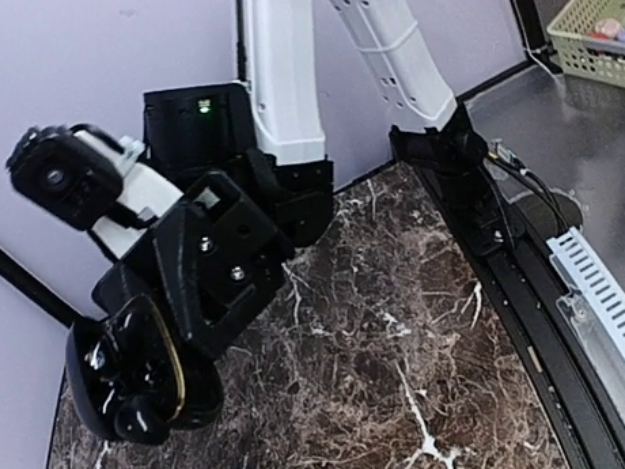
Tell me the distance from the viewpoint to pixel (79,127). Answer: 208 mm
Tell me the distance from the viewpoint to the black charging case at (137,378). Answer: 144 mm
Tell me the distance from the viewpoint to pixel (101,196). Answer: 203 mm
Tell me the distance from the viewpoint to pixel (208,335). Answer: 166 mm
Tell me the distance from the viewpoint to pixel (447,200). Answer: 573 mm
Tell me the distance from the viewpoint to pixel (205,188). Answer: 230 mm
